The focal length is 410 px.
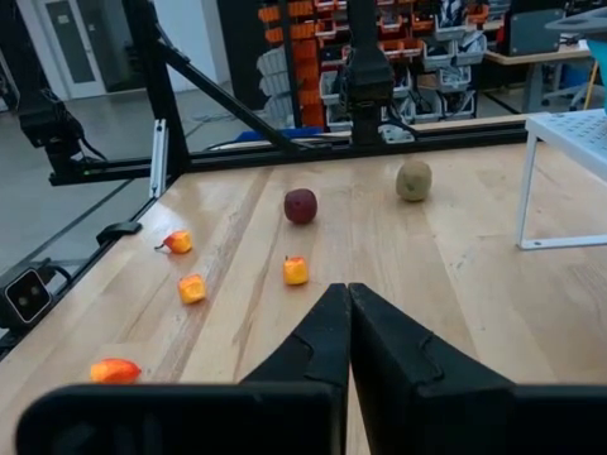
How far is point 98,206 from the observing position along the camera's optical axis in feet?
10.003

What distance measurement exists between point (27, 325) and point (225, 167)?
453 mm

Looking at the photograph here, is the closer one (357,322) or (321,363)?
(321,363)

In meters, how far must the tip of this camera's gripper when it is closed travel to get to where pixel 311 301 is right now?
0.292

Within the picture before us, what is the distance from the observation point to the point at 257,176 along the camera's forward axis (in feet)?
2.409

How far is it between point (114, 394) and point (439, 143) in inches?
29.86

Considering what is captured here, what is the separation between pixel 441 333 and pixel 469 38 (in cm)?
219.7

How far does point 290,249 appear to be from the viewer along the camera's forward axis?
487 millimetres

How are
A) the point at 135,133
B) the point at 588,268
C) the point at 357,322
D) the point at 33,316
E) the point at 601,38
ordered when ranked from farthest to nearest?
1. the point at 135,133
2. the point at 33,316
3. the point at 588,268
4. the point at 601,38
5. the point at 357,322

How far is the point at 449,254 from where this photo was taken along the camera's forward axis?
0.436m

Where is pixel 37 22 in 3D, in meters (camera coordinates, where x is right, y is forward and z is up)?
(-3.321, 5.047, 2.564)

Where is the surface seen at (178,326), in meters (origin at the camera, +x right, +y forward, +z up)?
(-0.119, 0.387, -0.095)

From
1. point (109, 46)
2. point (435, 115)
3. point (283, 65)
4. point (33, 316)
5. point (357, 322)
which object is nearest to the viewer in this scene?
point (357, 322)

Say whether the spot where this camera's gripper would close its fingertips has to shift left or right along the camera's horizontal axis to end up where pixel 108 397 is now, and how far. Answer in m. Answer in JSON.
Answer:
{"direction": "left", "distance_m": 0.028}

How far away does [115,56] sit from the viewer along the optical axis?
17.348 ft

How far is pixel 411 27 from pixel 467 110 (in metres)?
0.557

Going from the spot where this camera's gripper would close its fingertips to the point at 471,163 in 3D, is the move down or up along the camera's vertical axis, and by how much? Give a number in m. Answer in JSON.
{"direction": "up", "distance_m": 0.123}

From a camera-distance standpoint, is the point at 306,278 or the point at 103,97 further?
the point at 103,97

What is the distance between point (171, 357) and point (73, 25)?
6.113m

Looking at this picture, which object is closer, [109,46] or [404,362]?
[404,362]

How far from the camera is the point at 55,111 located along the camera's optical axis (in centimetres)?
73.9

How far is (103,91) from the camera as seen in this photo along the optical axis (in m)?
5.445

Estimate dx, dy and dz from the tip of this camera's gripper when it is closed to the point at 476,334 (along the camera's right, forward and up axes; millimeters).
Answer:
(130, 221, -68)

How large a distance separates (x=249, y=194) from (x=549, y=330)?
0.465 m

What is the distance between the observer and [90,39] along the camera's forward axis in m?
5.169

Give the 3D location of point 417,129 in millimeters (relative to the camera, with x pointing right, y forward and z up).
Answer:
(225, 797, 192)

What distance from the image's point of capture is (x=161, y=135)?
28.95 inches
